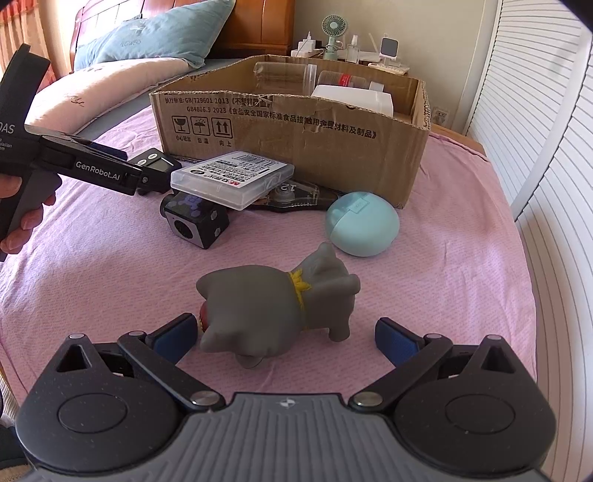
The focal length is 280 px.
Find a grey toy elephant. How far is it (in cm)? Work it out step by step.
Position in the image: (277, 304)
Opposite edges: (267, 266), (289, 349)
Size in pixels = sqrt((289 - 267)**2 + (349 - 266)**2) = 86 px
True size ~ 3.6 cm
Depth = focal length * true size / size in pixels = 280 * 3.6 / 86 = 11.7 cm
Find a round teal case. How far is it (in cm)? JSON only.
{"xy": [363, 228], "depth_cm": 17.7}
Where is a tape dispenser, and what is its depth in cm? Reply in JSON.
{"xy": [293, 193], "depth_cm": 21.4}
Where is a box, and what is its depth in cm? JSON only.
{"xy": [297, 125], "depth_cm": 19.2}
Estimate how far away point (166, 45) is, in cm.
76.5
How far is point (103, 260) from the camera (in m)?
0.179
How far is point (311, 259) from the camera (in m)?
0.121
